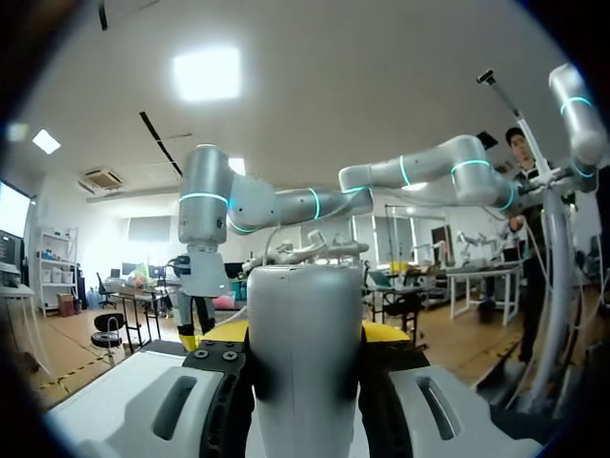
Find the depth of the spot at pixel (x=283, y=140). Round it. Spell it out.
two hundred forty-seven centimetres
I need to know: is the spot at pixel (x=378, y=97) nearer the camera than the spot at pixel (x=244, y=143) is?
yes
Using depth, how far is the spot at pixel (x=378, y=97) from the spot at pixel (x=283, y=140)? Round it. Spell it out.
one hundred thirty-five centimetres
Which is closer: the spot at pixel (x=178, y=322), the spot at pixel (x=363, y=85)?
the spot at pixel (x=178, y=322)
